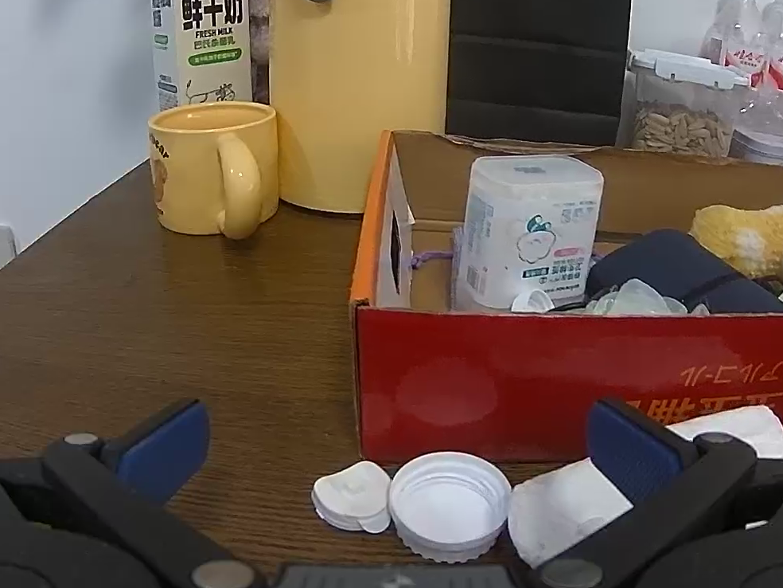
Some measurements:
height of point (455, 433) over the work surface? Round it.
2 cm.
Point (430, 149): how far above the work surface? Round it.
6 cm.
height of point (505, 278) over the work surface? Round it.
4 cm.
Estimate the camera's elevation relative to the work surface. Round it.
17 cm.
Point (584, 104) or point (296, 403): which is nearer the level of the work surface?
Point (296, 403).
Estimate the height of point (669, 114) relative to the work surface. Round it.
7 cm.
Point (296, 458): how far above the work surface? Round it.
0 cm.
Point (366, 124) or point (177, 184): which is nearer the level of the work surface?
Point (177, 184).
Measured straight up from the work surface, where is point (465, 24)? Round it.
13 cm.
